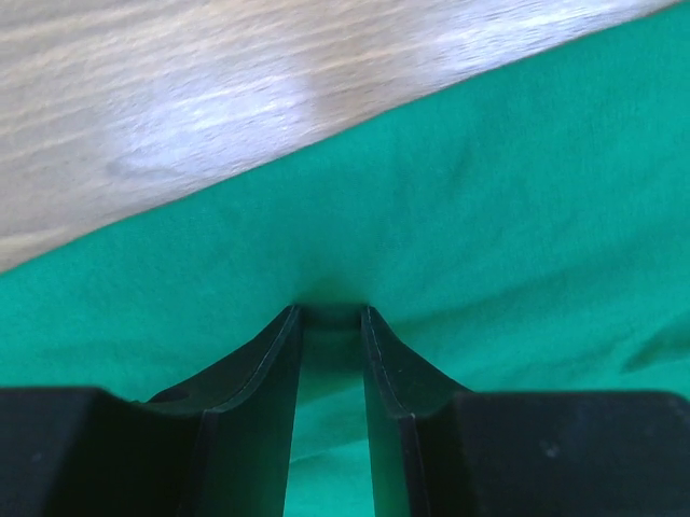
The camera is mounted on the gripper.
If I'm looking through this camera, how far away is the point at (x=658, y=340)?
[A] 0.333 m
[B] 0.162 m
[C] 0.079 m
B

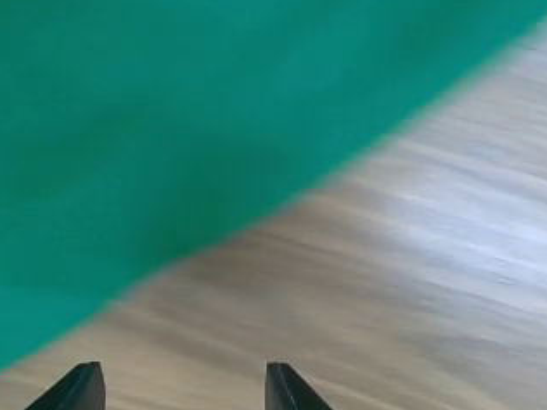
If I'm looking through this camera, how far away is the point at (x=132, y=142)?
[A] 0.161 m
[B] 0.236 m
A

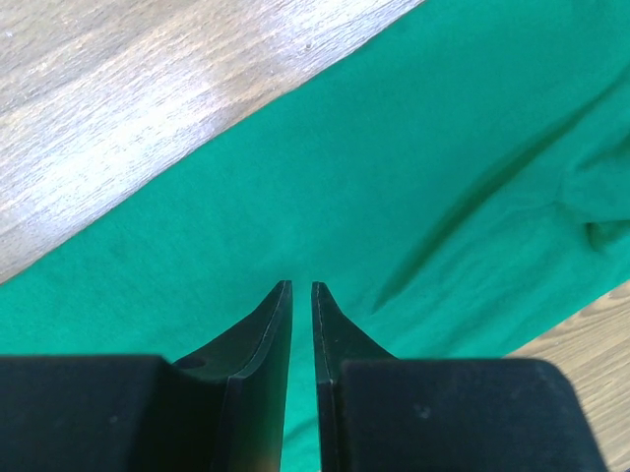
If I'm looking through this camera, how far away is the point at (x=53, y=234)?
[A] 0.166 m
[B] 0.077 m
A

